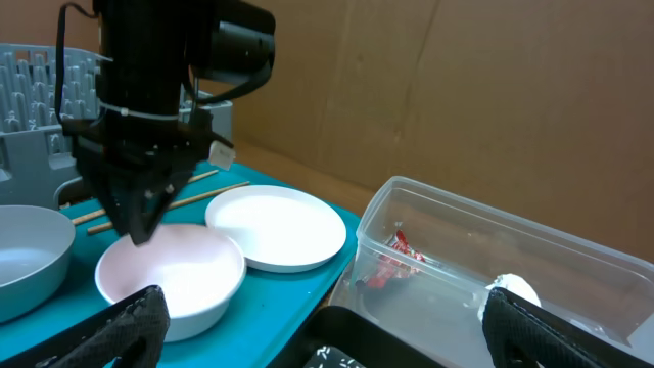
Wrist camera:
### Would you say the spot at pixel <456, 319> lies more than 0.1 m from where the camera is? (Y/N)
Y

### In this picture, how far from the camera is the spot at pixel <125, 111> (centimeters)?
23.4 cm

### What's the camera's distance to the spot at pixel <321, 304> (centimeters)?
34.6 cm

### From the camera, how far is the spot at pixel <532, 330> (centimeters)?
7.3 cm

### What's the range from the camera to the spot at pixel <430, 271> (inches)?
10.7 in

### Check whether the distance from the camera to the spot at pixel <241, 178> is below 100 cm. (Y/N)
Y

